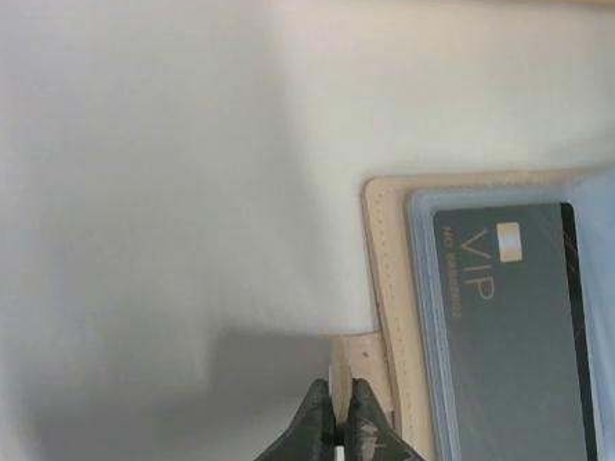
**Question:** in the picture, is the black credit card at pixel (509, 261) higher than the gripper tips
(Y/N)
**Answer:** Y.

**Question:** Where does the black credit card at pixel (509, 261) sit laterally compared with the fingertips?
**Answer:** 4.9 cm to the right.

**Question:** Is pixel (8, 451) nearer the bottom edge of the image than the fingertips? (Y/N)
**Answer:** Y.

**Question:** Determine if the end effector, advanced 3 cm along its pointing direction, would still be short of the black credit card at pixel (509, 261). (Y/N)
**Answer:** Y.

